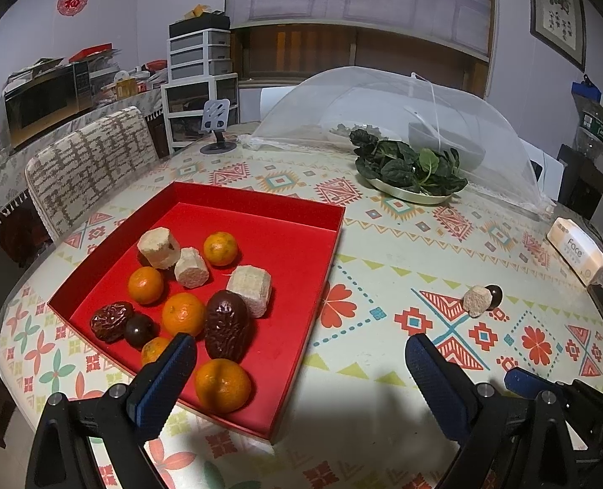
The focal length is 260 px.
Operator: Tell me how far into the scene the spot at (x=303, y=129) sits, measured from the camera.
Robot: 51.4 centimetres
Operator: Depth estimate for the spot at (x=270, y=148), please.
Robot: 50.8 centimetres
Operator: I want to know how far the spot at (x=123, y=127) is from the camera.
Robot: 52.4 centimetres
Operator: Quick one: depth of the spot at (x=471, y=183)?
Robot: 43.7 centimetres
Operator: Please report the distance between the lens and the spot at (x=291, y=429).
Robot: 13.6 centimetres
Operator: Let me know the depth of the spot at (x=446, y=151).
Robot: 39.2 centimetres
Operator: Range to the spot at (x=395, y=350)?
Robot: 18.5 centimetres
